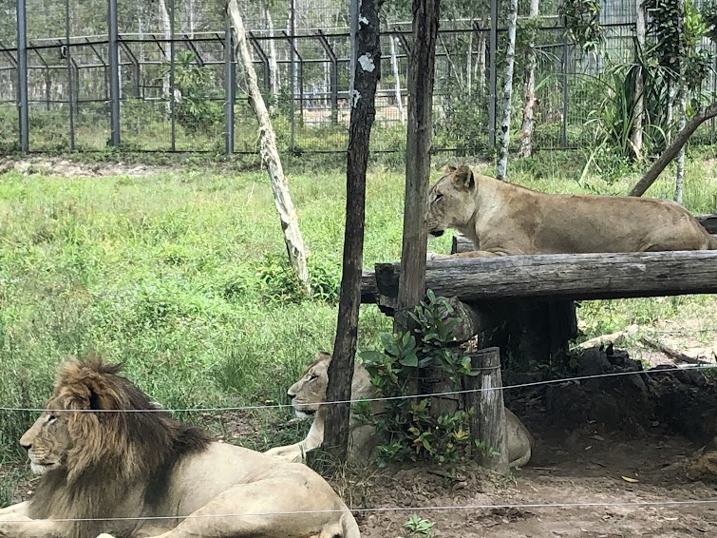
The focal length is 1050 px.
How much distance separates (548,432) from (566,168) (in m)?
13.6

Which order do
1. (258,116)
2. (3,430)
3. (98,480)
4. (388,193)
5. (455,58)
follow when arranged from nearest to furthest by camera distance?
(98,480), (3,430), (258,116), (388,193), (455,58)

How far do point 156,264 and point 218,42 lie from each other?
15.8m

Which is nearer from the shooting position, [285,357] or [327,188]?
[285,357]

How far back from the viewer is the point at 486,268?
6178 mm

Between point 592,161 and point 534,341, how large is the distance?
8.01 meters

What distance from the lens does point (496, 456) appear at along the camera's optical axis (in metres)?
5.95

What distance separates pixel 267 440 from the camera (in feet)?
22.0

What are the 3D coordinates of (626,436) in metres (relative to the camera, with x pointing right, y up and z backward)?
(1.78, -1.12, -7.05)

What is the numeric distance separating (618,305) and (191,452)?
681cm

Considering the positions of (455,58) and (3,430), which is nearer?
(3,430)

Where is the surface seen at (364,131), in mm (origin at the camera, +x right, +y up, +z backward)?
(31, 769, -5880)

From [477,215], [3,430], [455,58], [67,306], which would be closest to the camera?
[3,430]

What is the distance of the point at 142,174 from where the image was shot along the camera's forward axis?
2376 cm

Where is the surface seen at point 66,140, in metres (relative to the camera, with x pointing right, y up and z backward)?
(-7.86, 3.47, -28.05)

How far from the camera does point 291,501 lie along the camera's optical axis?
4.89 meters

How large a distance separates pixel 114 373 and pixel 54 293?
530cm

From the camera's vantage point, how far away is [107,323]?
30.1ft

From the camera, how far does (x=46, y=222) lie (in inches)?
573

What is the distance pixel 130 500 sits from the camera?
515 centimetres

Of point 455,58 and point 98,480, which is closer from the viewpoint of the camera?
point 98,480

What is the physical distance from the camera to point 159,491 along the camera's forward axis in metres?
5.17

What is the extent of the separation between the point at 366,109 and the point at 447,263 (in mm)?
1054
